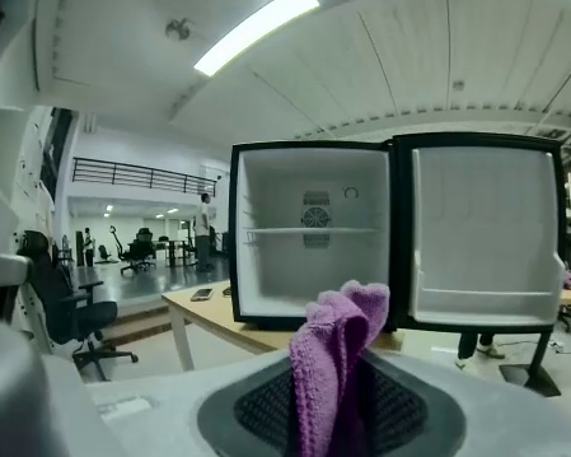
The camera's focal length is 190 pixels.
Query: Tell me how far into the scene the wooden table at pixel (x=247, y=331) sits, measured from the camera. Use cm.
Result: Somewhere near 47.7 centimetres.
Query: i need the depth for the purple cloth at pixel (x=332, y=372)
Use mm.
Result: Close to 67 millimetres.
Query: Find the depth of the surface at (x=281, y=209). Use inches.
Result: Somewhere near 26.5 inches.
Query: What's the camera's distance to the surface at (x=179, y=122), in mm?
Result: That's 2860 millimetres.
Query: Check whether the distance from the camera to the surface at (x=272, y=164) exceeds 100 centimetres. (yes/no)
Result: no
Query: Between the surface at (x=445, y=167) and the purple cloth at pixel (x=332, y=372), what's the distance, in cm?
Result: My estimate is 43.4 centimetres.
